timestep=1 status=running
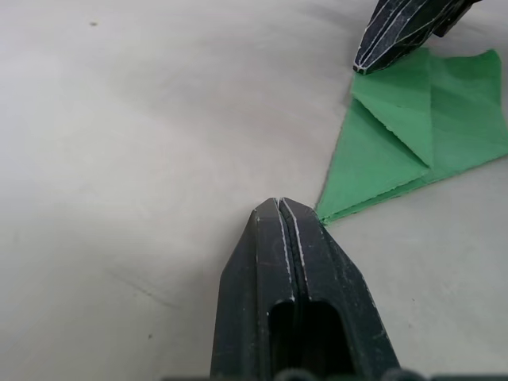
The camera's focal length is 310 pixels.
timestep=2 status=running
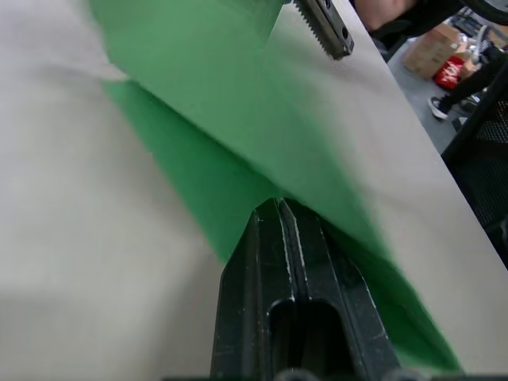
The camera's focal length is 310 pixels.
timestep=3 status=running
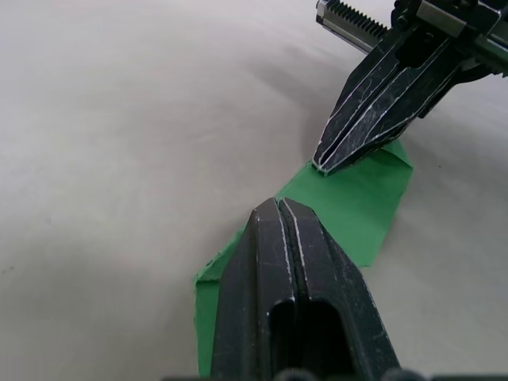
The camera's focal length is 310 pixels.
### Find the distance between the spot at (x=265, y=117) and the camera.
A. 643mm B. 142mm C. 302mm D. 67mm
B

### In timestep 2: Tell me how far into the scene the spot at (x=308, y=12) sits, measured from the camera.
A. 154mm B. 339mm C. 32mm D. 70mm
A

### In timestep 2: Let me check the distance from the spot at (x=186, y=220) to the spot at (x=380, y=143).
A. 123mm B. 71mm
A

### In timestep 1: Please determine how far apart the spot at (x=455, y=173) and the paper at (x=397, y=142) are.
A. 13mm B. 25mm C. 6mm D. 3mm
B

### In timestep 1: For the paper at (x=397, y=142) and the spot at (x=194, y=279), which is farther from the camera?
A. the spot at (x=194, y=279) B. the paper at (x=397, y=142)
B

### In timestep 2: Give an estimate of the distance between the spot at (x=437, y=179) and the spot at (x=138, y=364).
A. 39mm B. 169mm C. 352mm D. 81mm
B

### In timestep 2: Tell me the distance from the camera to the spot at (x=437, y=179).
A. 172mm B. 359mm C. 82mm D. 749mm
A

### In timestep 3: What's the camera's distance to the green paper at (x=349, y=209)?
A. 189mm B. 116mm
B

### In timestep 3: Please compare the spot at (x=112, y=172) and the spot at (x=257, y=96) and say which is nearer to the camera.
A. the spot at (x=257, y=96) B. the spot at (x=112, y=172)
B

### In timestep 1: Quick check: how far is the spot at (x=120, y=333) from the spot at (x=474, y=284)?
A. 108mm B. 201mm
A

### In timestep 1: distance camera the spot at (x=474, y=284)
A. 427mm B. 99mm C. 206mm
B

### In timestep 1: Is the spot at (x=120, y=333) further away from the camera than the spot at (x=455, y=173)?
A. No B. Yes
A

